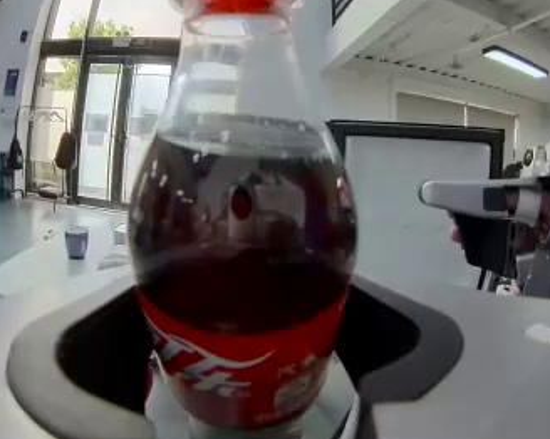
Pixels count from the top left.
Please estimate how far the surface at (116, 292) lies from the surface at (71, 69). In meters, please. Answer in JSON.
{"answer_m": 4.530}
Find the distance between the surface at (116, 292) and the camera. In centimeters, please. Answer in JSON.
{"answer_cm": 10.1}
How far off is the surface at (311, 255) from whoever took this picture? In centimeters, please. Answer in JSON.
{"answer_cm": 8.6}
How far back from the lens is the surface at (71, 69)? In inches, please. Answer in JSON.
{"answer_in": 104.0}
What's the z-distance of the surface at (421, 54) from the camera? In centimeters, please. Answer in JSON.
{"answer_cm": 264.3}
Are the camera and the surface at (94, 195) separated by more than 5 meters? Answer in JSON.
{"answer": false}
